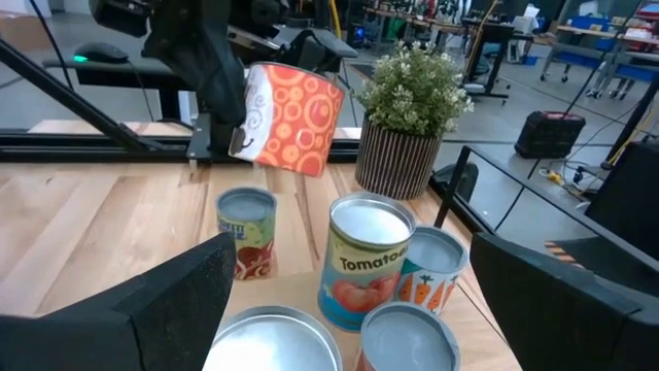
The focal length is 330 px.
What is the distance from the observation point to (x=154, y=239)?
41.1cm

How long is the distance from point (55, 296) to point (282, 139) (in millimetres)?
310

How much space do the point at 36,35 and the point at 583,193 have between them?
18.804 feet

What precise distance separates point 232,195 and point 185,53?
7.30 inches

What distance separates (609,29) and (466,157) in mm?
5886

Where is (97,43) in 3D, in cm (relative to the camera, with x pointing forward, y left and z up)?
(84.0, 58.4, 36.6)

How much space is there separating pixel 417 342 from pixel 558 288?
169 millimetres

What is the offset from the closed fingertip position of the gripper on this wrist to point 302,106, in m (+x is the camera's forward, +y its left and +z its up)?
(0.080, 0.025, 0.064)

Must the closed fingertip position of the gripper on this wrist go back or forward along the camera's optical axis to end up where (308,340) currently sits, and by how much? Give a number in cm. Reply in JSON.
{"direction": "forward", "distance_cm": 5.7}

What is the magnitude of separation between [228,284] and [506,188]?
8.518 feet

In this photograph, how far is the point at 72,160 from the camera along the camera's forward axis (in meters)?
0.533

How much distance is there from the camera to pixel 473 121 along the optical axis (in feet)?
11.367

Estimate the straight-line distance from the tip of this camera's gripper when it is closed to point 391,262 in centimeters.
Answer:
14.6

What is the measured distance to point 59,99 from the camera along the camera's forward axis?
19.22 inches

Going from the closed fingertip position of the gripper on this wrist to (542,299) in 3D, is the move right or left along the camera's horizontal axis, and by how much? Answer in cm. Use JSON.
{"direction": "right", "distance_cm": 4.1}

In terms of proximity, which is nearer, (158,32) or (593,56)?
(158,32)

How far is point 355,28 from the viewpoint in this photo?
15.969 ft

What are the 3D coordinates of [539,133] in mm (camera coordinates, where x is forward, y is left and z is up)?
(2696, -1724, 444)

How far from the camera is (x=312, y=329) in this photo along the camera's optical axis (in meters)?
0.171

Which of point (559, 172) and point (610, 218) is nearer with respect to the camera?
point (610, 218)

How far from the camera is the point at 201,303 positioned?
0.262ft

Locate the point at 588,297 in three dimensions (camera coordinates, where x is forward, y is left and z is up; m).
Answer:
(0.067, -0.053, -0.022)

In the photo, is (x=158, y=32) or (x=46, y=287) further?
(x=46, y=287)

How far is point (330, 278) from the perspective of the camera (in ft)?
0.882

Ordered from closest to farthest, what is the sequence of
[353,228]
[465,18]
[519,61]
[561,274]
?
1. [561,274]
2. [353,228]
3. [465,18]
4. [519,61]

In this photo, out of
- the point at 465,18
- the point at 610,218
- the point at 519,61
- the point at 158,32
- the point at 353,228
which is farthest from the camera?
the point at 519,61

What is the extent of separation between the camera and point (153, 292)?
6.4 centimetres
